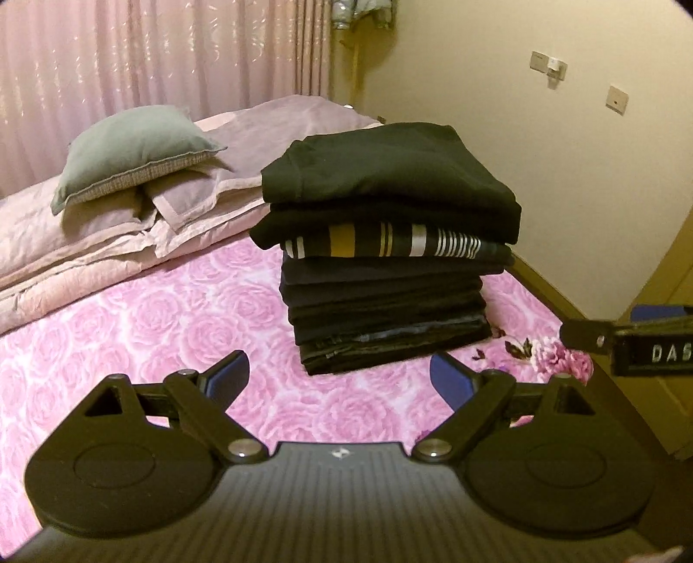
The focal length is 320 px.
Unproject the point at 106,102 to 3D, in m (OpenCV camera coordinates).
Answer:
(-1.381, -1.075, 1.280)

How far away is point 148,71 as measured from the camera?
4.493ft

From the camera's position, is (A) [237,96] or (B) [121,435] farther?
(A) [237,96]

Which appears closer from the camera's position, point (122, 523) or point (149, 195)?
point (122, 523)

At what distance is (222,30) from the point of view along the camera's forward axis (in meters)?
1.529

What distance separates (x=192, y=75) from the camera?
1623 millimetres

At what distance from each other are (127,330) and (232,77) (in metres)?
2.057

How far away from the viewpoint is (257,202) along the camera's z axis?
74.0 centimetres

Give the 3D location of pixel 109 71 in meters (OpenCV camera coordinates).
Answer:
(-1.338, -1.230, 1.172)

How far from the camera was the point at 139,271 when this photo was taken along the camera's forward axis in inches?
25.17

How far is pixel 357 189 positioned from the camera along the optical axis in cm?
33.2

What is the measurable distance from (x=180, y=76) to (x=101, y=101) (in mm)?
550

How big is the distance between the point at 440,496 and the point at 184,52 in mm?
2314

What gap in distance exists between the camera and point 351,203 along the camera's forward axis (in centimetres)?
34.9

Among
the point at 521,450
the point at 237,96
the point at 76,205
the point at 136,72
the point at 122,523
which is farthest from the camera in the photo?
the point at 237,96

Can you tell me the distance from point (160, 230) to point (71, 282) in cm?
25.7

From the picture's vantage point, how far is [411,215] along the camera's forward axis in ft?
1.215
